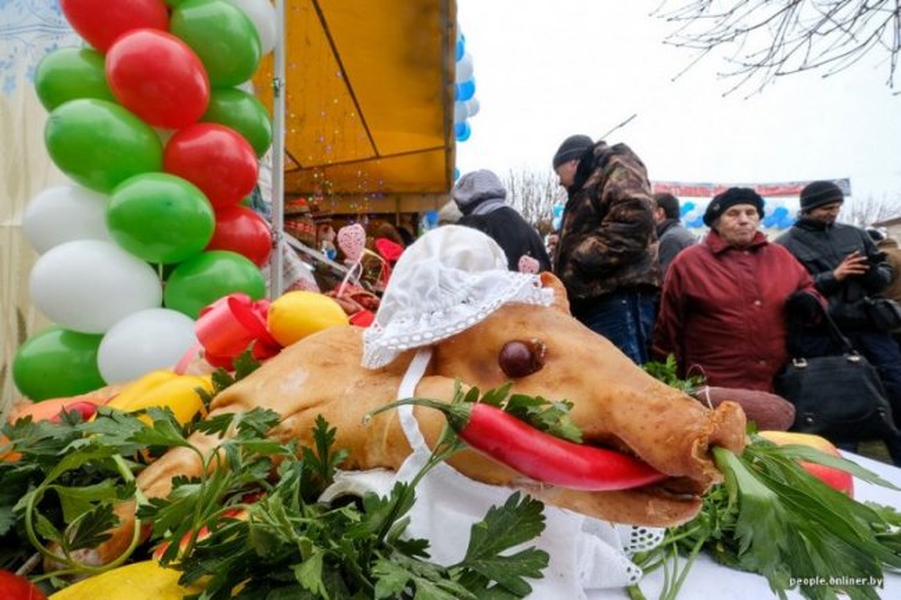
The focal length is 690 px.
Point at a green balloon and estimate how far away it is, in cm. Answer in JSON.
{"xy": [100, 143], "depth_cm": 116.4}
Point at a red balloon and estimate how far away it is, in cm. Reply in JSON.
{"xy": [158, 78], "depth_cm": 118.0}
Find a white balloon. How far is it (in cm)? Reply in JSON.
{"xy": [92, 286], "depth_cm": 115.2}
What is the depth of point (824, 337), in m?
1.60
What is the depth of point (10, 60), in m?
1.62
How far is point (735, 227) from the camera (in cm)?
169.1
